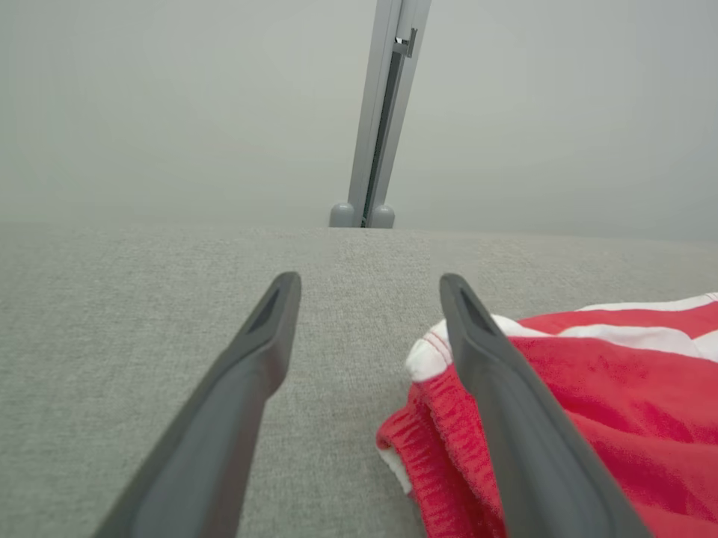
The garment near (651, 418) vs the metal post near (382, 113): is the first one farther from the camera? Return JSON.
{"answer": false}
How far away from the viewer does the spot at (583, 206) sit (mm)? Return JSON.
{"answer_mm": 668}
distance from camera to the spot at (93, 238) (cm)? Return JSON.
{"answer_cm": 26}
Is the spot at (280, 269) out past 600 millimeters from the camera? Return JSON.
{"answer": false}
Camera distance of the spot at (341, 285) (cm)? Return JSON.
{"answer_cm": 24}
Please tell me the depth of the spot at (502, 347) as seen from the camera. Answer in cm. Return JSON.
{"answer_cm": 8}
